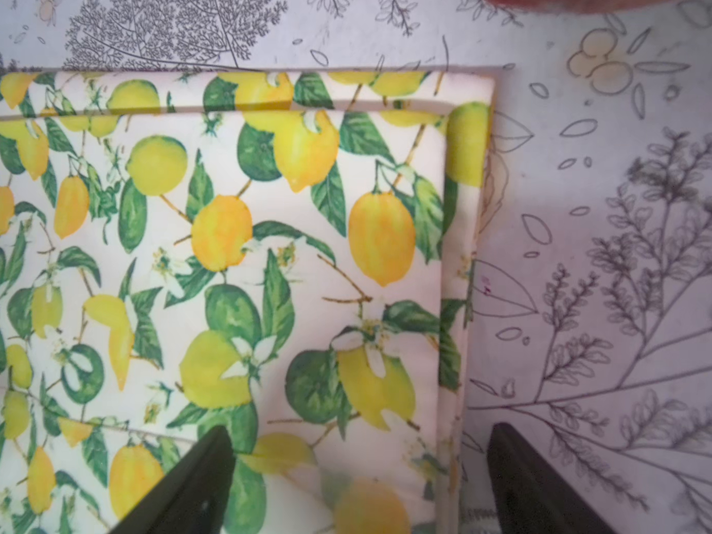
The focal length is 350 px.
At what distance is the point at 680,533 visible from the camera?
8.7cm

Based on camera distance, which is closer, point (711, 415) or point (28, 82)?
point (711, 415)

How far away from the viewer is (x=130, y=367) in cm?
12.3

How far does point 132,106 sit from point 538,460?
6.61 inches

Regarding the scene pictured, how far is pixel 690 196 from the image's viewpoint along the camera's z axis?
3.34 inches

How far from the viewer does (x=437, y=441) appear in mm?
92

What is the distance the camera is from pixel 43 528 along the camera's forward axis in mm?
133

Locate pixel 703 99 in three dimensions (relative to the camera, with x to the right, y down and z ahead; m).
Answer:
(0.087, -0.039, 0.084)

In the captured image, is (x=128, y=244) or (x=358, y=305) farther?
(x=128, y=244)

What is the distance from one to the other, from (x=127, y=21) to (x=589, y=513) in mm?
222

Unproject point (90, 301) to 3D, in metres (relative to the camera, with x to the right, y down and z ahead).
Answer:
(-0.100, 0.012, 0.132)

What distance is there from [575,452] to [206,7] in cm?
19.2

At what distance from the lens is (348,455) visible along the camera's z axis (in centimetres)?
9.8

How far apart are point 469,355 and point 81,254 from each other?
0.147m

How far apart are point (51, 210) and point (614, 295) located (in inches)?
8.06

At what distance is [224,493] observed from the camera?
9.5cm

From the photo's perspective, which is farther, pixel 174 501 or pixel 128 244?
pixel 128 244

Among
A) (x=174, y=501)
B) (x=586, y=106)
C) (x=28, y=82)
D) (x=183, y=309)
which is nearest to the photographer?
(x=174, y=501)

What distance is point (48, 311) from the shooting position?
0.459 ft

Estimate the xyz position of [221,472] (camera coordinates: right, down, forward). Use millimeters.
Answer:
(-35, 50, 93)

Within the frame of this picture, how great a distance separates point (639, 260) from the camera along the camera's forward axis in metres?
0.089

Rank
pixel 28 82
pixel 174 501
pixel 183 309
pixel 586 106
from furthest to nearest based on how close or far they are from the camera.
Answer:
1. pixel 28 82
2. pixel 183 309
3. pixel 586 106
4. pixel 174 501

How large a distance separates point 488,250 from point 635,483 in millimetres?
65
